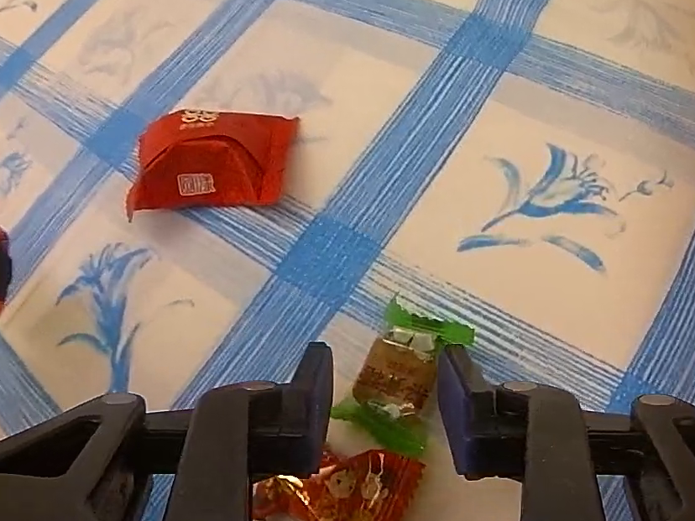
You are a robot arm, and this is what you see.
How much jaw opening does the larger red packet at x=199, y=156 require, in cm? 3.5
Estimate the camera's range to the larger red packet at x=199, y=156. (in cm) 21.7
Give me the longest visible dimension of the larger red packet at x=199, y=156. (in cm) 5.5
